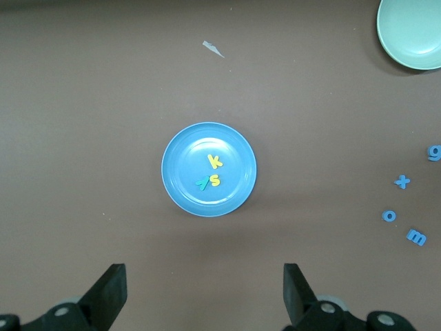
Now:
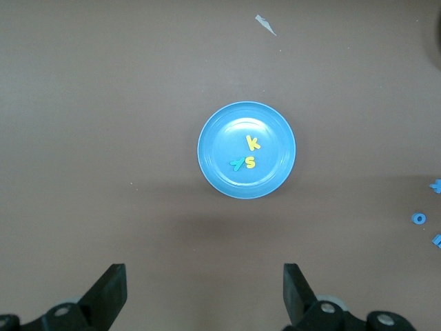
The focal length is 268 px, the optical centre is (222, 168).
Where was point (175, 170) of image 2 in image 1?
[144, 196]
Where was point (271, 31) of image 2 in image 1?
[219, 54]
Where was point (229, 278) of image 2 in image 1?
[211, 298]
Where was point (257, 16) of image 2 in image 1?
[204, 42]
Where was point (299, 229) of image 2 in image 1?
[273, 240]
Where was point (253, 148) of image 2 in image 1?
[216, 166]
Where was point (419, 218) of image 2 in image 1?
[389, 216]
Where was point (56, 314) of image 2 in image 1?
on the gripper
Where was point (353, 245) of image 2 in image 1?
[329, 250]
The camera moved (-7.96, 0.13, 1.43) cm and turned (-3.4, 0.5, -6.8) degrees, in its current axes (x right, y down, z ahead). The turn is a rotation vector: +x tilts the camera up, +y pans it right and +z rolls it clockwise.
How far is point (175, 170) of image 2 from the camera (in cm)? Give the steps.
Match in image 1: (144, 196)
Lens distortion: small
Corrected for the turn = (144, 196) rotated by (3.4, -0.5, 6.8) degrees = (140, 171)
Parallax in x = 140 - 175 = -35 px
Pixels from centre = 140 - 222 = -82 px
Depth = (focal length * move right - pixels from centre * move ahead) / parallax = (268 * (-7.96) - (-82) * 1.43) / (-35) = (-2133.28 - (-117.26)) / (-35) = -2016.02 / (-35) = 57.6 cm
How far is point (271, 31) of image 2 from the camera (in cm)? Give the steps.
Match in image 1: (219, 54)
Lens distortion: small
Corrected for the turn = (219, 54) rotated by (3.4, -0.5, 6.8) degrees = (231, 35)
Parallax in x = 231 - 271 = -40 px
Pixels from centre = 231 - 222 = 9 px
Depth = (focal length * move right - pixels from centre * move ahead) / parallax = (268 * (-7.96) - 9 * 1.43) / (-40) = (-2133.28 - 12.87) / (-40) = -2146.15 / (-40) = 53.7 cm
